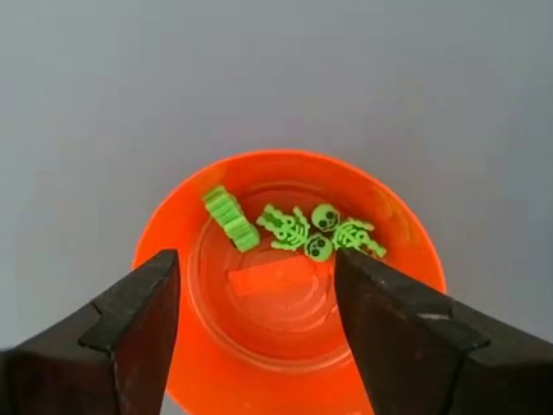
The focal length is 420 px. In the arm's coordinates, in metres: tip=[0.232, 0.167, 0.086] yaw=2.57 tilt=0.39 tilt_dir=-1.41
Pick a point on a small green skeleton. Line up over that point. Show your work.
Small green skeleton: at (289, 227)
Spot straight below the gripper: (288, 231)
Offset right in the image ≈ 0.001 m
Offset up in the image ≈ 0.002 m
Image right, in the arm's axes = (cos(yaw), sin(yaw)) = (cos(2.57), sin(2.57)) = (-0.841, 0.541)
Image up, in the arm's axes = (-sin(yaw), cos(yaw)) = (-0.541, -0.841)
Move = offset right × image right + offset up × image up = 0.001 × (-0.841, 0.541) + 0.002 × (-0.541, -0.841) = (-0.002, -0.001) m
Goal = tip + move = (0.232, 0.167) + (-0.002, -0.001) = (0.230, 0.166) m
Length of the move = √((-0.002)² + (-0.001)²) = 0.002 m
Lined up to begin with (within 0.02 m)? 0.002 < 0.02, so yes
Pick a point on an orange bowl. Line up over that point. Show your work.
Orange bowl: at (264, 377)
Spot straight below the gripper: (288, 231)
Offset right in the image ≈ -0.010 m
Offset up in the image ≈ -0.069 m
Image right, in the arm's axes = (cos(yaw), sin(yaw)) = (cos(2.57), sin(2.57)) = (-0.841, 0.541)
Image up, in the arm's axes = (-sin(yaw), cos(yaw)) = (-0.541, -0.841)
Move = offset right × image right + offset up × image up = -0.010 × (-0.841, 0.541) + (-0.069) × (-0.541, -0.841) = (0.046, 0.053) m
Goal = tip + move = (0.232, 0.167) + (0.046, 0.053) = (0.278, 0.220) m
Length of the move = √(0.046² + 0.053²) = 0.070 m
Lined up to begin with (within 0.02 m)? 0.070 ≥ 0.02, so no
